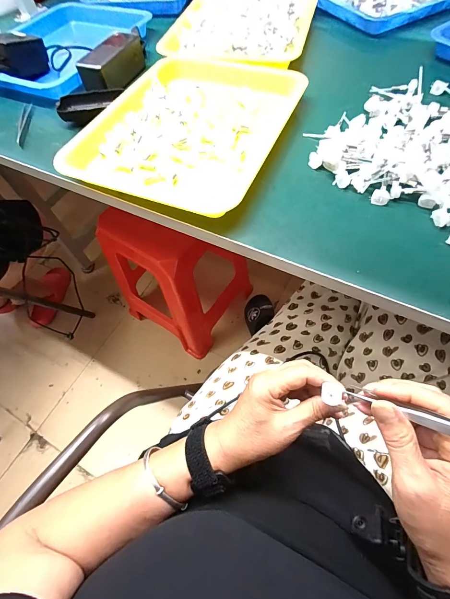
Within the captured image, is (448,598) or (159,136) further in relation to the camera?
(159,136)

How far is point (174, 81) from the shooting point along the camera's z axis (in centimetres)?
48.6

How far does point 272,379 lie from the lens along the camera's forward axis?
0.266m

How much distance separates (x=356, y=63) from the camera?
1.682 ft

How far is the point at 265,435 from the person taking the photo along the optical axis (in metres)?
0.263

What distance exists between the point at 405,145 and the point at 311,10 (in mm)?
436

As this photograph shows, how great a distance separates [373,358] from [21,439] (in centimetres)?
108.8

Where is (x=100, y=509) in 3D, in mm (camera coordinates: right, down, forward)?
(-115, 194, 271)

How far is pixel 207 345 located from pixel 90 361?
437mm

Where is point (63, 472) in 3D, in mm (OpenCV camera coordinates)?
(-186, 199, 337)

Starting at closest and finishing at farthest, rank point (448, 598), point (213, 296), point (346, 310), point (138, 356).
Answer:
point (448, 598) → point (346, 310) → point (213, 296) → point (138, 356)

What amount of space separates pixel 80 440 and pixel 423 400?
36.6 centimetres

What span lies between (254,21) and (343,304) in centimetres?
53.2

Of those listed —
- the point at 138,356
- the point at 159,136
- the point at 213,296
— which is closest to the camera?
the point at 159,136

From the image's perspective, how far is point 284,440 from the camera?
0.262 meters

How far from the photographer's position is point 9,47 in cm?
51.1

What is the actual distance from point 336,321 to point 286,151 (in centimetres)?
28.8

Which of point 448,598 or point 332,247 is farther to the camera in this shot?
point 332,247

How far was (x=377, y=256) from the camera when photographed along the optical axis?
0.315 m

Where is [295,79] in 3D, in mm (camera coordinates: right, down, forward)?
(107, -335, 444)

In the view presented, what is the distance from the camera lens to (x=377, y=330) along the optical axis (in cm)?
47.0

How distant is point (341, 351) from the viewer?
1.630ft
